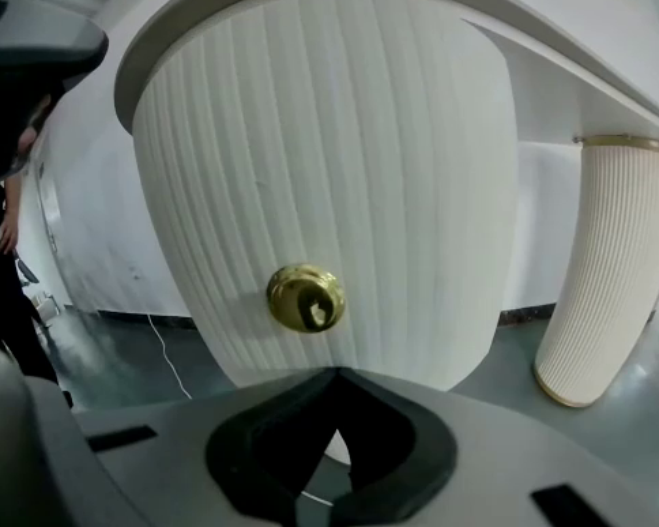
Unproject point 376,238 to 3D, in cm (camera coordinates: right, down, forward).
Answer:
(2.0, -1.1, 8.6)

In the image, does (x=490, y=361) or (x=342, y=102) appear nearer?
(x=342, y=102)

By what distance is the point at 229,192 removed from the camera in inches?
3.17

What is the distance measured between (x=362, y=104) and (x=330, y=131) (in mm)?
16

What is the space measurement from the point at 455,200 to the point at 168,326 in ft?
4.916

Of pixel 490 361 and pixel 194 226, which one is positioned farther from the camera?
pixel 490 361

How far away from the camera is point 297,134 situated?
71 millimetres

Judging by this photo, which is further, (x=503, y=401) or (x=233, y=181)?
(x=503, y=401)

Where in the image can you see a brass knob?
[305,297]

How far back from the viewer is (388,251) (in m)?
0.088

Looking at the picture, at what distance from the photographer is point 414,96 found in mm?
64

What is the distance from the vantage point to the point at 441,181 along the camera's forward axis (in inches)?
2.97

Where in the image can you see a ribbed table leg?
[610,270]

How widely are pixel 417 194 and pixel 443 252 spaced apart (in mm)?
31

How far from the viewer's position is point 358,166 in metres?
0.075

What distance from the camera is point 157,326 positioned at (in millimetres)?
1080

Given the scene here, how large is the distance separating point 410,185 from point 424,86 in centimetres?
4.2

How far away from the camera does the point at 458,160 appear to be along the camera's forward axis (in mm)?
72

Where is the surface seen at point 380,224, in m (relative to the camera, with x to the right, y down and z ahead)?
(0.021, -0.017, 0.083)
